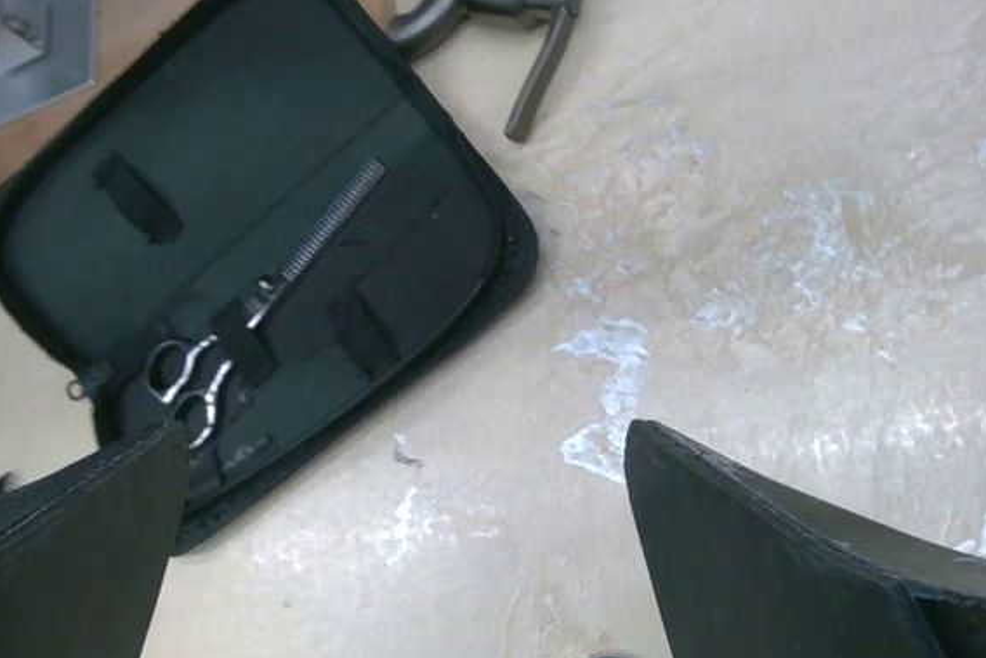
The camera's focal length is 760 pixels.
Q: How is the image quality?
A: Slightly soft, with some glare
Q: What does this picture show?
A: An open black zip case holding a pair of silver thinning scissors lies on a worn, pale surface, with part of a dark metal object behind it and two dark gripper fingers in the foreground.
Q: 50 centimetres wide hole, the open black zip case at [183, 179] pass or not
Answer yes or no.
A: Yes
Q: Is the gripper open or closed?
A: The gripper is open.
